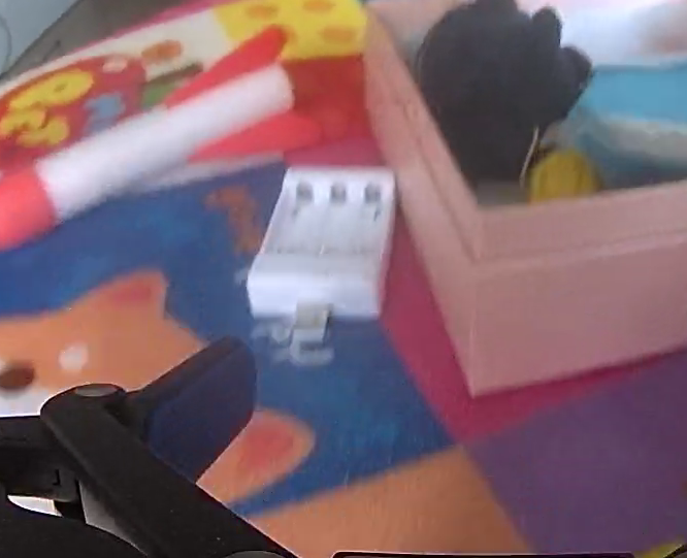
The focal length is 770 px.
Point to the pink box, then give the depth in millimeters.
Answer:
[685,245], 216 millimeters

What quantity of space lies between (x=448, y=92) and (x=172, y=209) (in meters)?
0.13

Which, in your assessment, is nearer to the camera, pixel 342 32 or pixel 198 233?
pixel 198 233

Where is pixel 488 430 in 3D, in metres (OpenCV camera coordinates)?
(0.043, 0.047, 0.232)

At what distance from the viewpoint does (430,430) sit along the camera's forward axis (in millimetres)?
235

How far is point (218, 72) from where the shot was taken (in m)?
0.36

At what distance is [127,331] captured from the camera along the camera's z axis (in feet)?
0.93

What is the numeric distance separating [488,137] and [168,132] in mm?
146

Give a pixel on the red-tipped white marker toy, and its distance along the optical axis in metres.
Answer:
(138, 163), 0.343 metres

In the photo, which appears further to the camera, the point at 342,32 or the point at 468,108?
the point at 342,32

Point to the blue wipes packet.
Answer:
(669, 122)

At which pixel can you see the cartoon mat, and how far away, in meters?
(613, 459), 0.217 meters

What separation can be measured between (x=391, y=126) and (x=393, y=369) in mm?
108

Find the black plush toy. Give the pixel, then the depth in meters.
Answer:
(499, 80), 0.302 meters

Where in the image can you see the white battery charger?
(329, 240)

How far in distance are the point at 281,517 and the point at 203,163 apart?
0.20 metres

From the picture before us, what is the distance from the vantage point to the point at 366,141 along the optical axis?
0.38 m

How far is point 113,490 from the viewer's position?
0.262ft

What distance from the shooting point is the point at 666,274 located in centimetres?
22.2

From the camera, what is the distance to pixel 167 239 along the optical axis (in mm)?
326

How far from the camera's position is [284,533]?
211 mm

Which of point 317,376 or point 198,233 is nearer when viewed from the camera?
point 317,376

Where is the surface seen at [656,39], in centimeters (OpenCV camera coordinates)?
(16.9, -12.9, 38.0)
